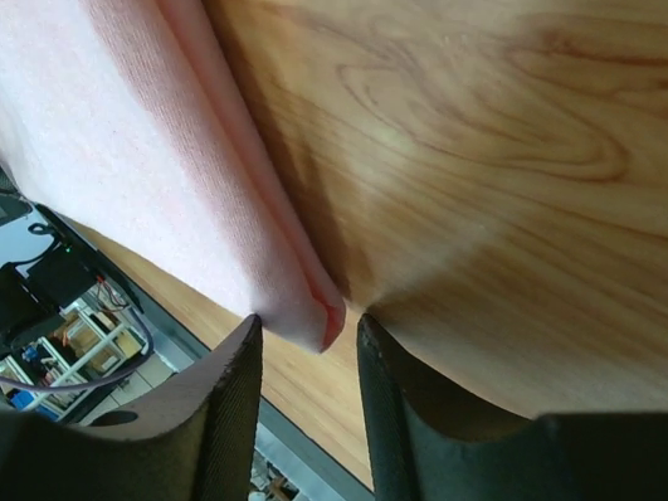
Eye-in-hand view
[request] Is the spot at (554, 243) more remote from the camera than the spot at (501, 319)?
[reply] No
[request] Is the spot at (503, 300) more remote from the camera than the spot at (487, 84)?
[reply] Yes
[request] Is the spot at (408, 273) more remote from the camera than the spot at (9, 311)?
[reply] No
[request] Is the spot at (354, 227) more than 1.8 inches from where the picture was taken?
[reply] Yes
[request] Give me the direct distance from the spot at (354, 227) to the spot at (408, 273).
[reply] 0.7 inches
